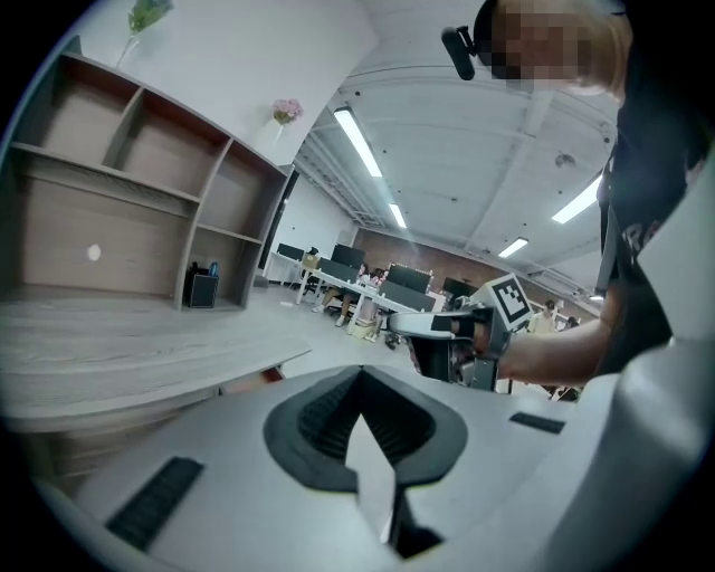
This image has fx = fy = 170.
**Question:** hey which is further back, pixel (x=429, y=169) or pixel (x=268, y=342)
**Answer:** pixel (x=429, y=169)

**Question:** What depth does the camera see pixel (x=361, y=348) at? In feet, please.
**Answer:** 6.6

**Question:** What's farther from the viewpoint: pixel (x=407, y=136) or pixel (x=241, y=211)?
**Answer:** pixel (x=407, y=136)

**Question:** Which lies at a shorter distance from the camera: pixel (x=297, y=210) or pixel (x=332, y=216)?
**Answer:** pixel (x=297, y=210)

